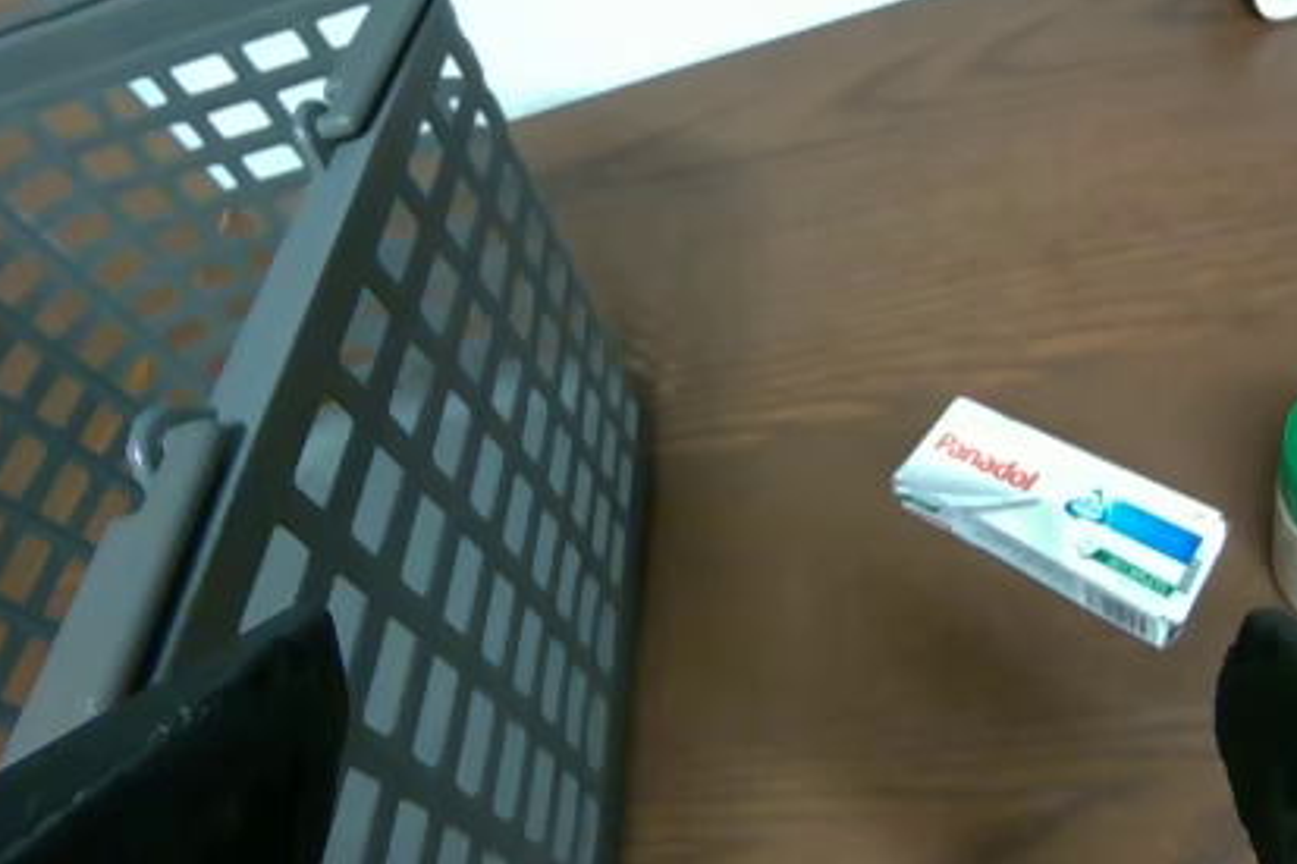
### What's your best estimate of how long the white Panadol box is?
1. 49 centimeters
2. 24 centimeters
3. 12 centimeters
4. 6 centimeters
3

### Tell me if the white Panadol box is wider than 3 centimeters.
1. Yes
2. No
1

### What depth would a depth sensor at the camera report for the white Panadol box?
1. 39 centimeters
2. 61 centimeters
1

